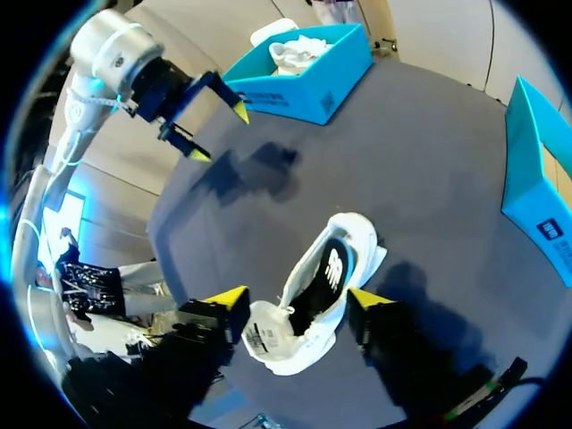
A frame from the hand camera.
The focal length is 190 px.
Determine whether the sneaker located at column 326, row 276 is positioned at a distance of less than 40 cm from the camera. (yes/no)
yes
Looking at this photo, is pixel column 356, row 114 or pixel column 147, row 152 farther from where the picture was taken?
pixel column 147, row 152
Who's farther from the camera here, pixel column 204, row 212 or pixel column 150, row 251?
pixel column 150, row 251
